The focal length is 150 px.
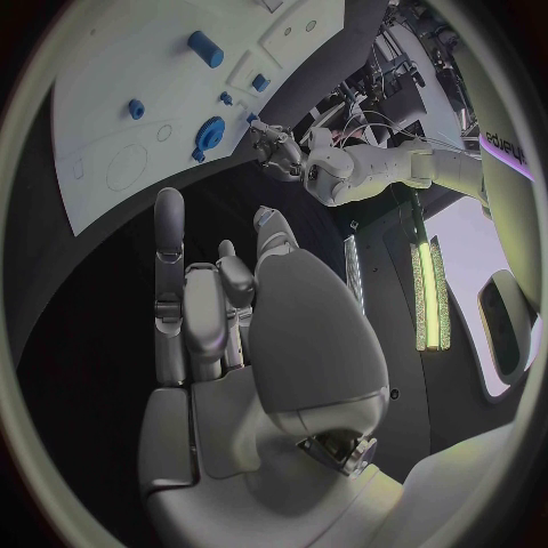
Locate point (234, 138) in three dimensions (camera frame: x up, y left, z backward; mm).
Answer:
(278, 91, -329)

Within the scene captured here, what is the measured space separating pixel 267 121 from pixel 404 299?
5.444 feet

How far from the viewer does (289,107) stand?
0.385m

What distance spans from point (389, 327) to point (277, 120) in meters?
1.562

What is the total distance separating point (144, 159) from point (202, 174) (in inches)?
9.04

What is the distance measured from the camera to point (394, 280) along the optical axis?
4.516ft

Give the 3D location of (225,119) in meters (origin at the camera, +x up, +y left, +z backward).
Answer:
(0.243, 0.087, -0.235)

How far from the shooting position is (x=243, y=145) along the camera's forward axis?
421mm

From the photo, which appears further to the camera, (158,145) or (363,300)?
(363,300)

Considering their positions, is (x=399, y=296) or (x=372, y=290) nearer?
(x=399, y=296)

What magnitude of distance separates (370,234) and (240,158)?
2.379m

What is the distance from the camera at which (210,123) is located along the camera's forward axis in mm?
204

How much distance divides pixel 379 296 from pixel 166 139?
1.888m

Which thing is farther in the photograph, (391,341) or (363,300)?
(363,300)

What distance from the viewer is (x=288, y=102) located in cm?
34.5

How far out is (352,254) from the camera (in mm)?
2204

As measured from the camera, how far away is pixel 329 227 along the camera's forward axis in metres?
2.236

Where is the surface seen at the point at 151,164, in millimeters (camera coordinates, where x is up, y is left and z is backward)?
(135, 184, -172)

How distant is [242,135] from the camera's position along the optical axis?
13.48 inches

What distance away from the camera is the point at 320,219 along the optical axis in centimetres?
203.0

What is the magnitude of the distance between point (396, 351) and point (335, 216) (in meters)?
2.057

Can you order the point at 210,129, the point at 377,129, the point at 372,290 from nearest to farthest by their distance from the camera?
the point at 210,129 < the point at 377,129 < the point at 372,290

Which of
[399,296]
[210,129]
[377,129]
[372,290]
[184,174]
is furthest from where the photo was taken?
[372,290]
